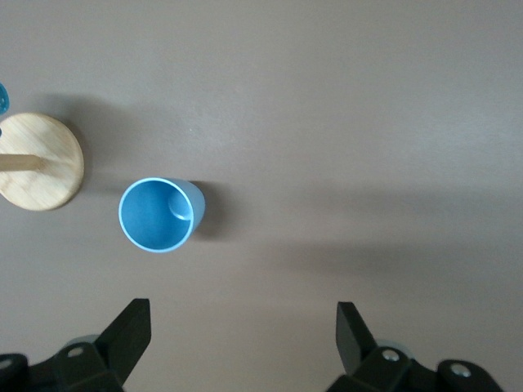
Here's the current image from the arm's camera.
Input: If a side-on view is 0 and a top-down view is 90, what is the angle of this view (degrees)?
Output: 82°.
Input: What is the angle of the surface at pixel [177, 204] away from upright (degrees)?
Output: 85°.
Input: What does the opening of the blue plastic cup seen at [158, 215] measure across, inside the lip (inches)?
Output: 3 inches.
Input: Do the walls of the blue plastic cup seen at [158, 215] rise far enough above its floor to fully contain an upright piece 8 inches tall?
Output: No.
